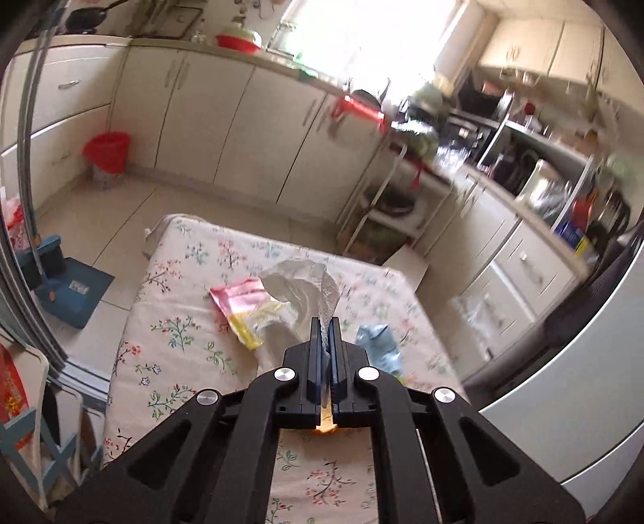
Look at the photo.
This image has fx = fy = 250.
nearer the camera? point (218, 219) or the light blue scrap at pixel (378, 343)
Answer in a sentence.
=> Between the light blue scrap at pixel (378, 343) and point (218, 219), the nearer to the camera turns out to be the light blue scrap at pixel (378, 343).
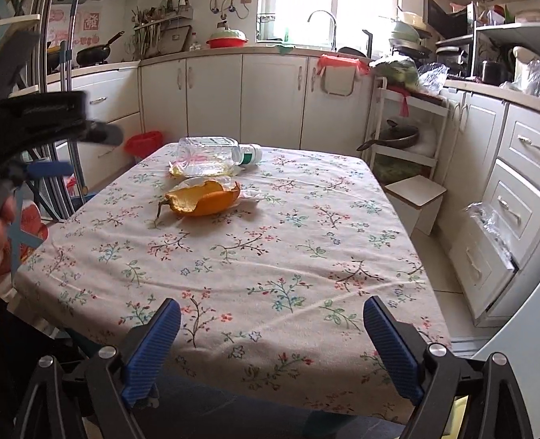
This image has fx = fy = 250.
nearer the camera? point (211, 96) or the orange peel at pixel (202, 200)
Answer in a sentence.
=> Between the orange peel at pixel (202, 200) and point (211, 96), the nearer to the camera turns out to be the orange peel at pixel (202, 200).
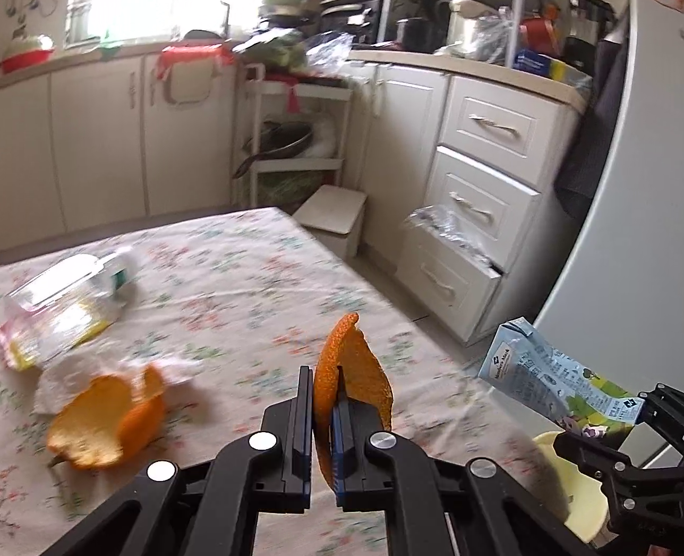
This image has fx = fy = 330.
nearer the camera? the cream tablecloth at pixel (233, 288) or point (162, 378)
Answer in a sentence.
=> Between point (162, 378) and the cream tablecloth at pixel (233, 288), the nearer to the camera turns out to be point (162, 378).
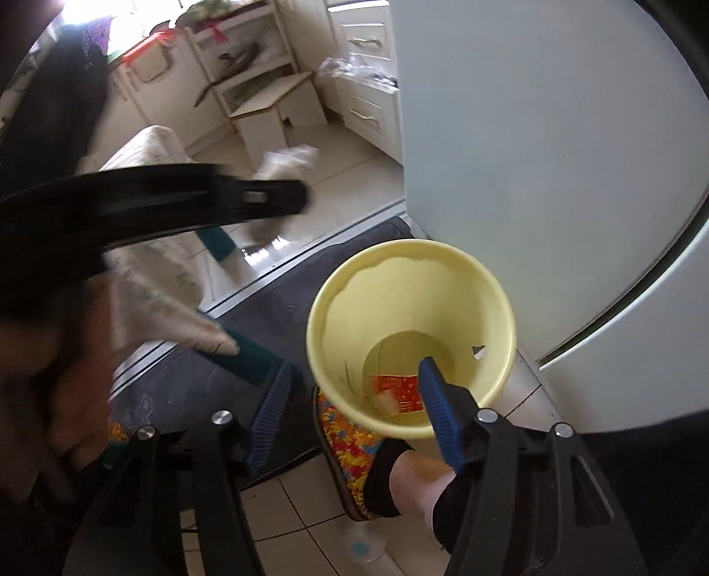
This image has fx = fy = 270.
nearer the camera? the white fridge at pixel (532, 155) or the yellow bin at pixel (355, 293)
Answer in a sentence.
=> Between the yellow bin at pixel (355, 293) and the white fridge at pixel (532, 155), the nearer to the camera turns out to be the white fridge.
